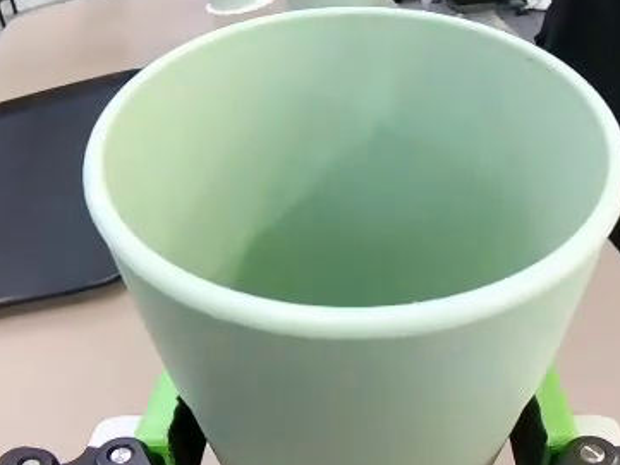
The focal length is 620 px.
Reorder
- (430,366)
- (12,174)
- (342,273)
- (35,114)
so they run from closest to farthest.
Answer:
(430,366), (342,273), (12,174), (35,114)

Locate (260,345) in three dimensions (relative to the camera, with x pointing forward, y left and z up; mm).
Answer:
(65, 5, -12)

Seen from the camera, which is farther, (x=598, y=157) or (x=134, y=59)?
(x=134, y=59)

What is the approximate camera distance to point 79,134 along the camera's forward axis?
0.585 meters

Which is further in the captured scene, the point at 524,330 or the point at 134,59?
the point at 134,59

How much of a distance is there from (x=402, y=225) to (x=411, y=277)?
0.014 metres

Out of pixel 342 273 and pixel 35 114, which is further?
pixel 35 114

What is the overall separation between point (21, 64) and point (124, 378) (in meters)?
0.599

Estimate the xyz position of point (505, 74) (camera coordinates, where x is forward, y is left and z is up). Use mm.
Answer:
(102, -34, 27)

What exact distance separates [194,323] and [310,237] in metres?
0.071

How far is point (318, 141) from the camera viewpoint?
0.408 feet

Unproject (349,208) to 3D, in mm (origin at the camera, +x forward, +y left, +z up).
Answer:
(134, -9, 5)

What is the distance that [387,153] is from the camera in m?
0.125

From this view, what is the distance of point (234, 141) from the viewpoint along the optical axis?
11.6 centimetres

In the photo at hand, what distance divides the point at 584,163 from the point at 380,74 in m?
0.046

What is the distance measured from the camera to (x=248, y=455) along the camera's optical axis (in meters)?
0.092

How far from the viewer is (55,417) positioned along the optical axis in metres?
0.331

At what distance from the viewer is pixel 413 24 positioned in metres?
0.110

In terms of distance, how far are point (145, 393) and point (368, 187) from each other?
10.08 inches

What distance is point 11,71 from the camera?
2.481 ft

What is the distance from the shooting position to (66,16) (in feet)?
2.968

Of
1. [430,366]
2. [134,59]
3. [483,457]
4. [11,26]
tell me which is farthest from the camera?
[11,26]

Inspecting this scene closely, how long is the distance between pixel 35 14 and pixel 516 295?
3.535 feet
